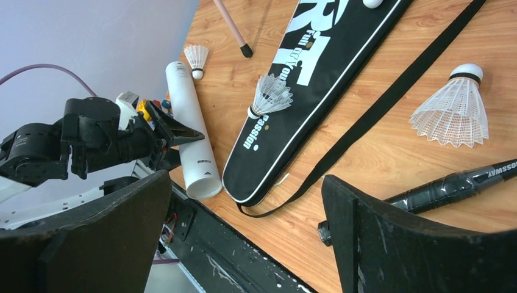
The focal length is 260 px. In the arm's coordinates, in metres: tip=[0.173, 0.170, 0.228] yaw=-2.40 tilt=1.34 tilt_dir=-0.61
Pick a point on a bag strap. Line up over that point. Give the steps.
Bag strap: pixel (394, 94)
Going straight down, the gripper lands at: (381, 211)
Offset right in the image ≈ 0.039 m
Offset up in the image ≈ 0.136 m
Image right, in the arm's axes = (cos(yaw), sin(yaw)) = (cos(-2.40), sin(-2.40)) = (-0.737, -0.675)
Image up, in the arm's axes = (-sin(yaw), cos(yaw)) = (0.675, -0.737)
Move = offset right * image right + offset up * image up = 0.039 * (-0.737, -0.675) + 0.136 * (0.675, -0.737) = (0.063, -0.127) m
Target = tip + move = (0.173, 0.170) + (0.063, -0.127) = (0.236, 0.043) m
Length of the move = sqrt(0.063^2 + (-0.127)^2) = 0.142 m
Lined up to begin with (within 0.02 m)? 0.142 >= 0.02, so no
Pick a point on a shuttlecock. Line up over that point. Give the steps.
Shuttlecock: pixel (449, 119)
Going straight down, the gripper lands at: (381, 211)
Offset right in the image ≈ 0.088 m
Offset up in the image ≈ 0.069 m
Image right, in the arm's axes = (cos(yaw), sin(yaw)) = (cos(-2.40), sin(-2.40)) = (-0.737, -0.675)
Image up, in the arm's axes = (-sin(yaw), cos(yaw)) = (0.675, -0.737)
Move = offset right * image right + offset up * image up = 0.088 * (-0.737, -0.675) + 0.069 * (0.675, -0.737) = (-0.018, -0.110) m
Target = tip + move = (0.173, 0.170) + (-0.018, -0.110) = (0.155, 0.060) m
Length of the move = sqrt((-0.018)^2 + (-0.110)^2) = 0.111 m
Lined up to begin with (within 0.02 m)? 0.111 >= 0.02, so no
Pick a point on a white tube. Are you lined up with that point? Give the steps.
White tube: pixel (203, 184)
Going straight down, the gripper lands at: (381, 211)
Offset right in the image ≈ -0.287 m
Offset up in the image ≈ 0.069 m
Image right, in the arm's axes = (cos(yaw), sin(yaw)) = (cos(-2.40), sin(-2.40)) = (-0.737, -0.675)
Image up, in the arm's axes = (-sin(yaw), cos(yaw)) = (0.675, -0.737)
Move = offset right * image right + offset up * image up = -0.287 * (-0.737, -0.675) + 0.069 * (0.675, -0.737) = (0.258, 0.143) m
Target = tip + move = (0.173, 0.170) + (0.258, 0.143) = (0.431, 0.313) m
Length of the move = sqrt(0.258^2 + 0.143^2) = 0.295 m
Lined up (within 0.02 m)? 0.295 >= 0.02, so no
